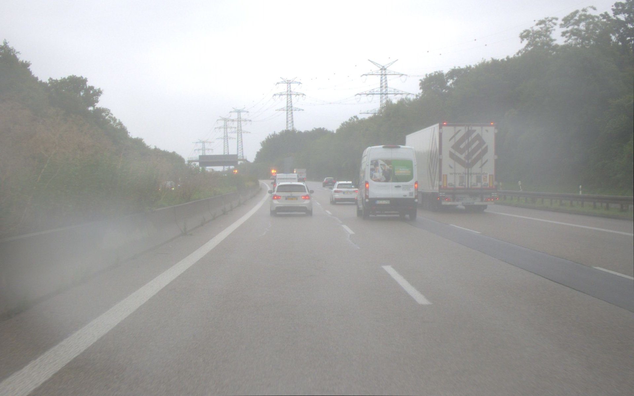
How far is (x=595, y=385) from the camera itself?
333 inches

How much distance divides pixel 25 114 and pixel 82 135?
4.34m

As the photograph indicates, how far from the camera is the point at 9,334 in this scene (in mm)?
11129

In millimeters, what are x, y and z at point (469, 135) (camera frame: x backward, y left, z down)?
(-48940, -6674, -2498)

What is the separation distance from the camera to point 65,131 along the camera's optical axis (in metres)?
20.2

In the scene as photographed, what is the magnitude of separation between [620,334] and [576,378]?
8.61 ft

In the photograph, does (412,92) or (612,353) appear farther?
(412,92)

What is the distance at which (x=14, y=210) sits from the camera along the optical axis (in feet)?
42.1

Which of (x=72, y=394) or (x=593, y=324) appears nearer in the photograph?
(x=72, y=394)

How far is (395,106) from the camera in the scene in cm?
4915

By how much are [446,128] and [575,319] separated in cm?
3720

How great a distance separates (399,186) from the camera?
40.2 m

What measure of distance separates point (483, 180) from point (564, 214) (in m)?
3.74

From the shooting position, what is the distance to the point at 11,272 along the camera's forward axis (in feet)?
41.2

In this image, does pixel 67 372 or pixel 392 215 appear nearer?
pixel 67 372

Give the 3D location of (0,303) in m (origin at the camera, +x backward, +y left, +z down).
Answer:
(-11.95, 3.33, 1.14)

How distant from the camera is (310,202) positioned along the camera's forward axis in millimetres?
44816

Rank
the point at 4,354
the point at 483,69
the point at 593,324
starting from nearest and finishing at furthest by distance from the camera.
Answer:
the point at 4,354, the point at 593,324, the point at 483,69

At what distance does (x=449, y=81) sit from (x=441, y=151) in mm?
3043

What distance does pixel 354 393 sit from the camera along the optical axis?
26.7 feet

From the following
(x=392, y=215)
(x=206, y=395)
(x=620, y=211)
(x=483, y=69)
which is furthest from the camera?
(x=483, y=69)

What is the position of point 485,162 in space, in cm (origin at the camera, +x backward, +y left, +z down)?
(-4893, -740, -135)

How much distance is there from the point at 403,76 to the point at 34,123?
34.0m
